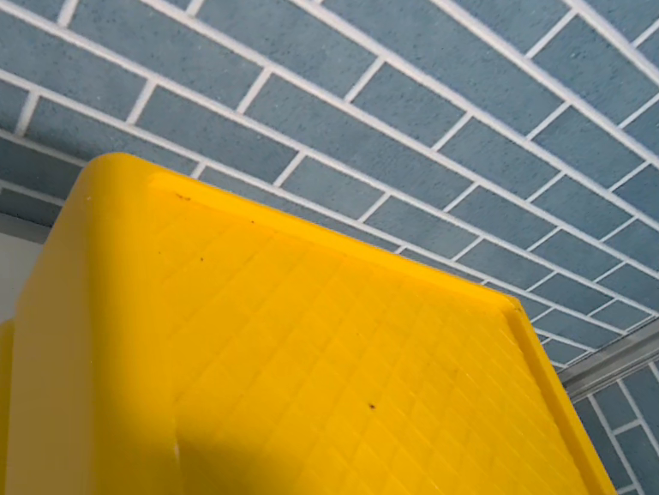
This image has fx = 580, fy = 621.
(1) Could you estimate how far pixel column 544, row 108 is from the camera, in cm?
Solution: about 47.0 cm
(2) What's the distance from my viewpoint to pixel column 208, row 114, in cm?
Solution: about 38.7 cm
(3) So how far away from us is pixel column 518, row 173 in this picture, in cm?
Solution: about 51.9 cm
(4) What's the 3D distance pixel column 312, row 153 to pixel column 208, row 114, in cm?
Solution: about 8.8 cm
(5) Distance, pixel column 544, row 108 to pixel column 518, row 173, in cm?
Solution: about 6.2 cm
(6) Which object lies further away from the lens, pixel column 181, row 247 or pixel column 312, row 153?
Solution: pixel column 312, row 153
